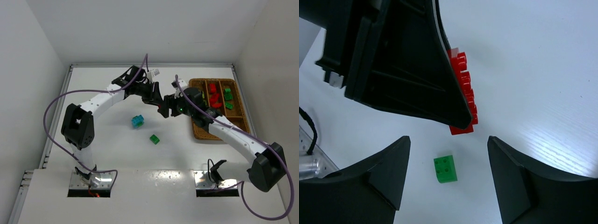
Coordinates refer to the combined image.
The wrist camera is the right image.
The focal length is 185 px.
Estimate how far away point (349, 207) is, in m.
0.062
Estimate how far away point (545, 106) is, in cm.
30.5
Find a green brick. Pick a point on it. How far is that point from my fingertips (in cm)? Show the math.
Where the fingertips would meet: pixel (448, 141), depth ≈ 14.9 cm
Green brick: pixel (445, 169), depth ≈ 32.6 cm
Forward = object depth − fingertip depth = 32.6 − 14.9 = 17.7 cm
Right of the fingertips ≈ -0.9 cm
Down from the fingertips ≈ 7.6 cm
Total distance = √(forward² + right² + down²) = √(17.7² + (-0.9)² + 7.6²) = 19.3 cm
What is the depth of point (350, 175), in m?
0.073
